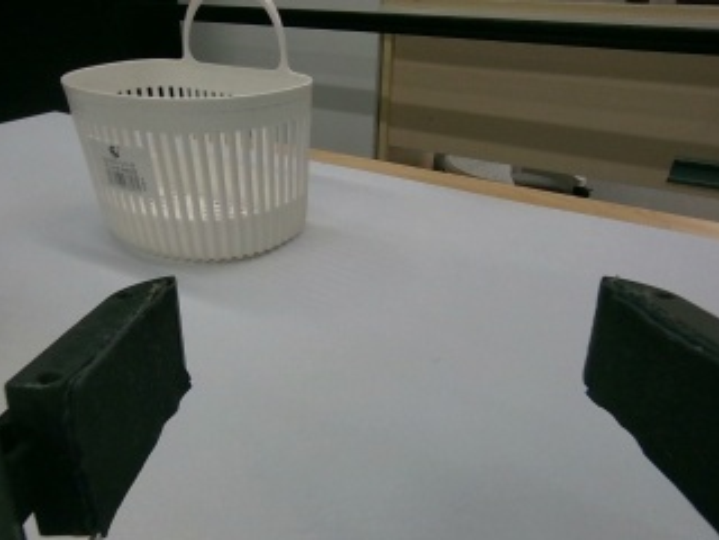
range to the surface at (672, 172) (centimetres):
127.5
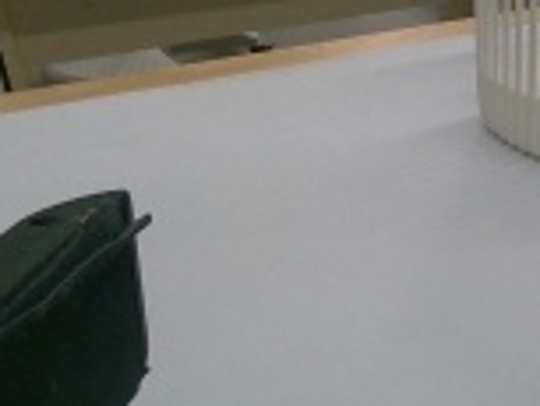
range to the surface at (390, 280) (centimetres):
26.9
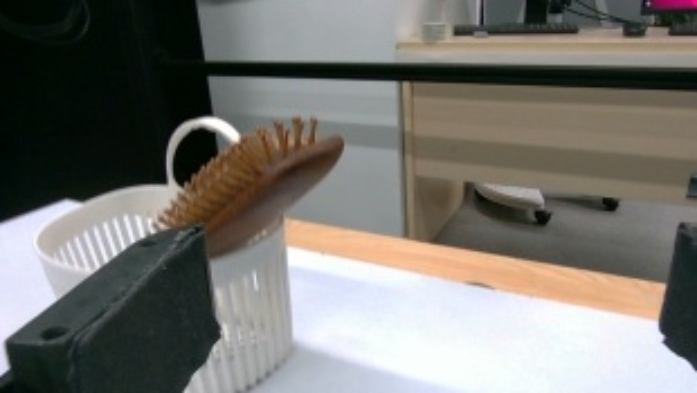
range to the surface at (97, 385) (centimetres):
6.5
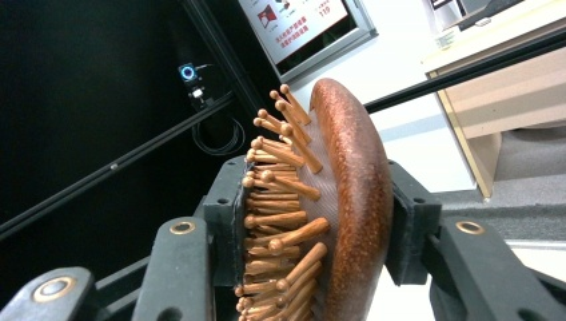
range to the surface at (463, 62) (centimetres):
109.4
